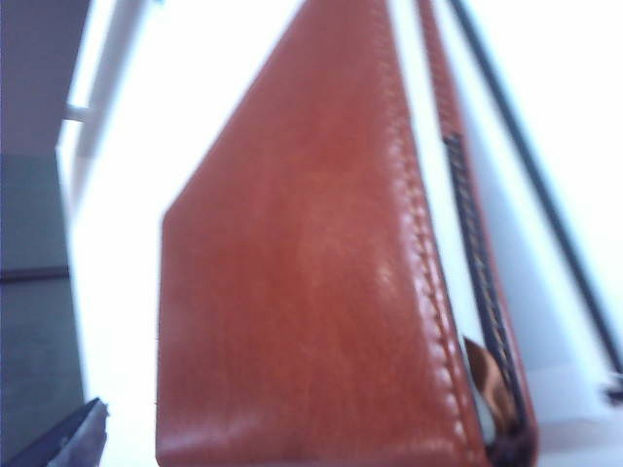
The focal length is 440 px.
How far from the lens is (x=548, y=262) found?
5.36 inches

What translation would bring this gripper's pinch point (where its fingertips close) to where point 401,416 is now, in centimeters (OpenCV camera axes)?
(2.9, 0.6, 0.8)

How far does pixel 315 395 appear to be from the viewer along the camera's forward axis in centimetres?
13.1

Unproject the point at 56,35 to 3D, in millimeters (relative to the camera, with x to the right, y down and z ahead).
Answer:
(-309, -234, 527)

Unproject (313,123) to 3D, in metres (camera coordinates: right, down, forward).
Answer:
(-0.001, -0.037, 0.149)

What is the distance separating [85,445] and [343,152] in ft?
0.321

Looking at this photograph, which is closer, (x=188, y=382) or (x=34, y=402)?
(x=188, y=382)

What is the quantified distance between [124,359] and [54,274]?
2.519 m

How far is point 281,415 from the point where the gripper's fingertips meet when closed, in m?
0.054

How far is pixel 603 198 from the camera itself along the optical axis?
12.4 cm

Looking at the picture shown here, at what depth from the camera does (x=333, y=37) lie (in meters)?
0.144

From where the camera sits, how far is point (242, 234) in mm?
184

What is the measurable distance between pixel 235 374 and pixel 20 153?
0.686 metres

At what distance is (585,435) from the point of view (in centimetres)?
12.9

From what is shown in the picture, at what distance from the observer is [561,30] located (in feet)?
0.434

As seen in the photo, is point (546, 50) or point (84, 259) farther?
point (84, 259)

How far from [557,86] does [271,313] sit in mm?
117

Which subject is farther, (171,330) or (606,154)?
(171,330)

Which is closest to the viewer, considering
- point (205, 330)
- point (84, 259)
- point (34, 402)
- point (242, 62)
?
point (205, 330)

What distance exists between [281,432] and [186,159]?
0.266m

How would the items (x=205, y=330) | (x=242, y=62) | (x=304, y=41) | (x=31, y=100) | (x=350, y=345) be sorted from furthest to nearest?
(x=31, y=100)
(x=242, y=62)
(x=205, y=330)
(x=304, y=41)
(x=350, y=345)

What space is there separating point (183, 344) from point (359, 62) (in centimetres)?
16.3

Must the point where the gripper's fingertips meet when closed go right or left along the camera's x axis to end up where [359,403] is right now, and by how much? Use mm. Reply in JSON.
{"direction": "right", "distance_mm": 20}

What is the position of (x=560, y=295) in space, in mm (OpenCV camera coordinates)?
(73, 19, 134)

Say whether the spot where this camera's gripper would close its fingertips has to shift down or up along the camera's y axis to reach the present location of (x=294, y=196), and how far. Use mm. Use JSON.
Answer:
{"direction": "up", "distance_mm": 50}

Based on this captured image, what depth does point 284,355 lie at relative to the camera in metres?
0.148

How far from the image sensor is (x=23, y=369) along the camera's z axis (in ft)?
8.004
